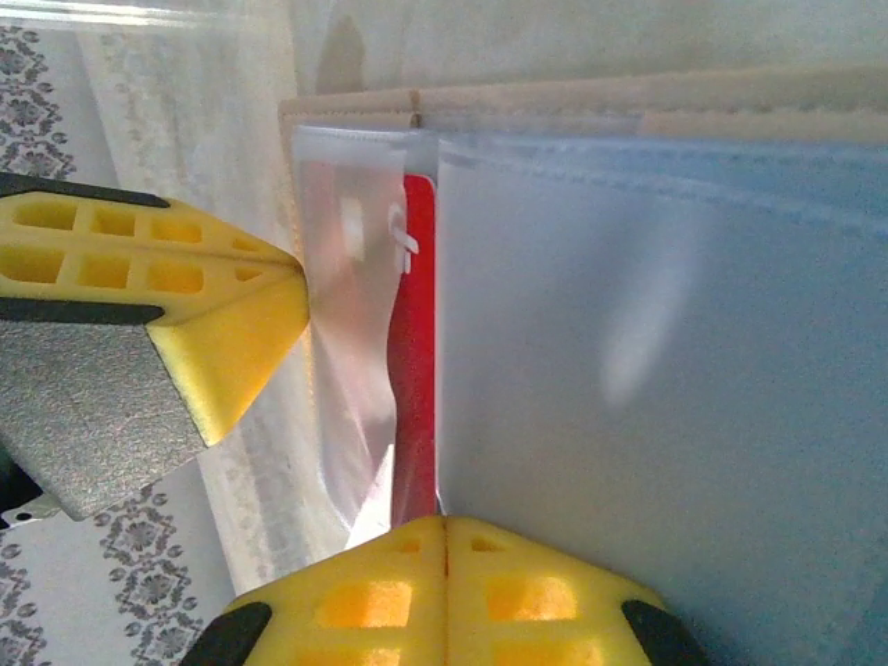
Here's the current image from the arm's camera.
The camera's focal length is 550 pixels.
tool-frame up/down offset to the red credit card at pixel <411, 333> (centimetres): up: 3.3
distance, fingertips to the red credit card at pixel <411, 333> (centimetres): 3.7
